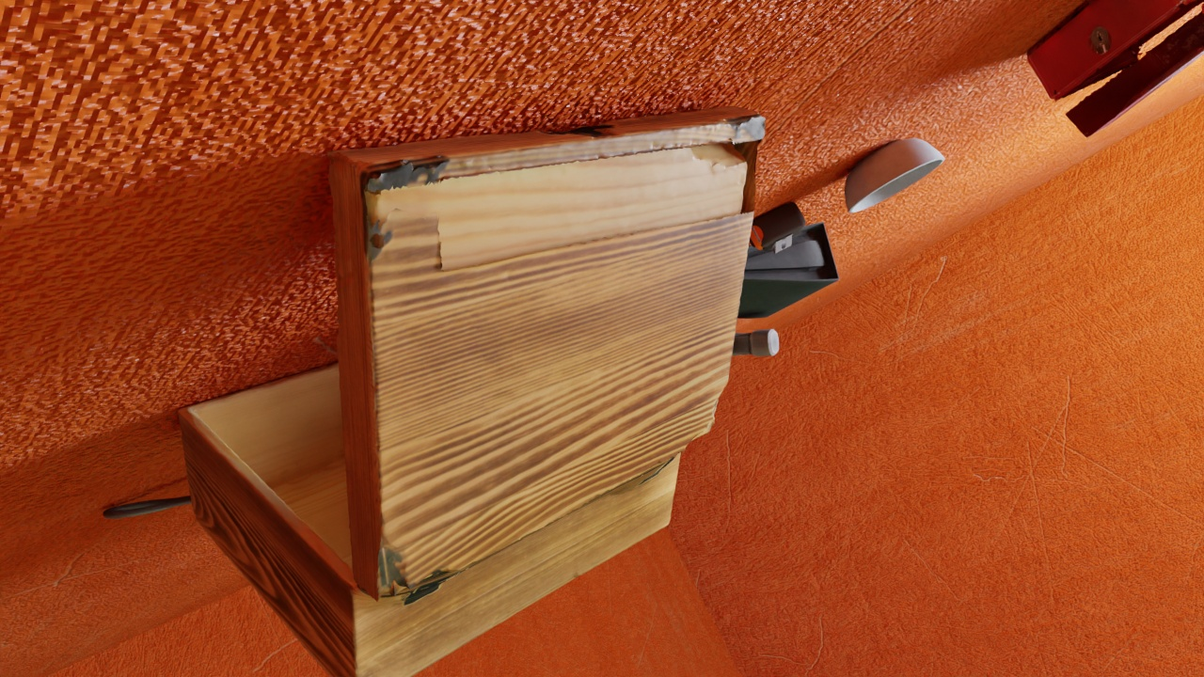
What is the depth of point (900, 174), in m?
0.879
